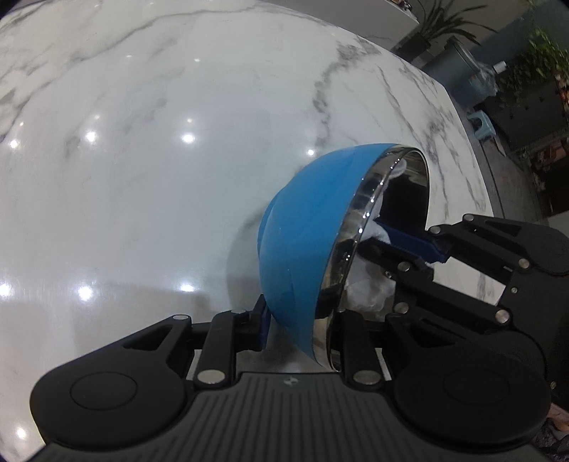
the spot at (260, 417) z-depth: 4.6 cm
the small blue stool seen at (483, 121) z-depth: 151.9 cm
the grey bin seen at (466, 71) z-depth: 114.4 cm
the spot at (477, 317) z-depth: 9.7 cm
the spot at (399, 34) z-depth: 111.6 cm
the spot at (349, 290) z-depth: 17.2 cm
